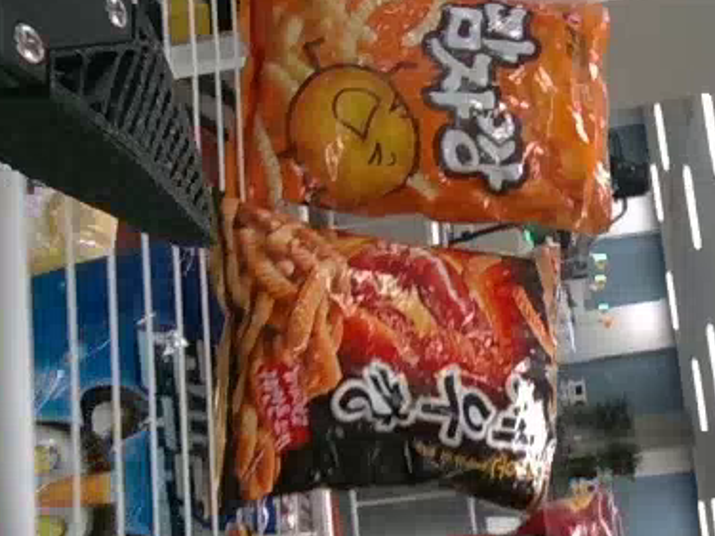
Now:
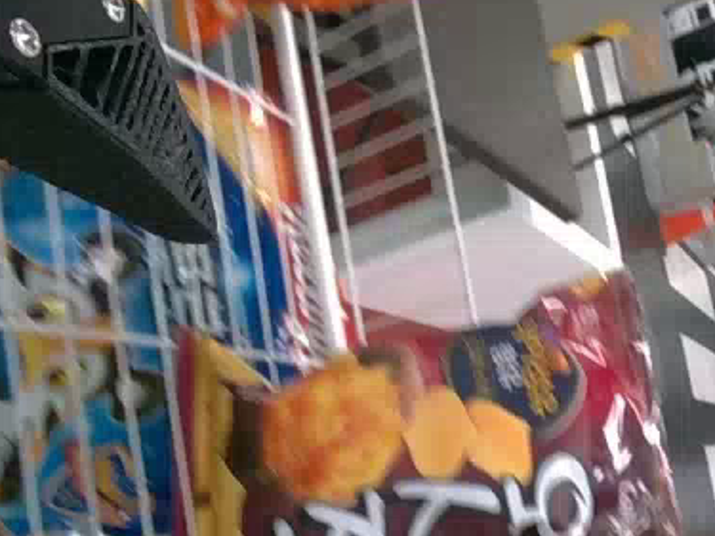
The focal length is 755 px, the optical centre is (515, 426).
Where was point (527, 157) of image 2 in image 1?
hidden
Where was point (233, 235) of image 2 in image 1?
hidden
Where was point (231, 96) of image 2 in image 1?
hidden
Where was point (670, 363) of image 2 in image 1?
hidden
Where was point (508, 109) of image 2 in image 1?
hidden
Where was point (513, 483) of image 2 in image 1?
out of view
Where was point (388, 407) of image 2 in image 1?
out of view
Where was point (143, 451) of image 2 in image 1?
out of view
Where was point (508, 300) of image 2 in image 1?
hidden
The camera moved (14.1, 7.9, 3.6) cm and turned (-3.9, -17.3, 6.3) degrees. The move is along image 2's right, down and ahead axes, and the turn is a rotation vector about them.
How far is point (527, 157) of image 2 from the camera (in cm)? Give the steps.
Same point in image 1: hidden, so can't triangulate
Depth ≈ 141.3 cm
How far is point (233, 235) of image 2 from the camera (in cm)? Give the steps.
Same point in image 1: hidden, so can't triangulate
Depth ≈ 44.2 cm
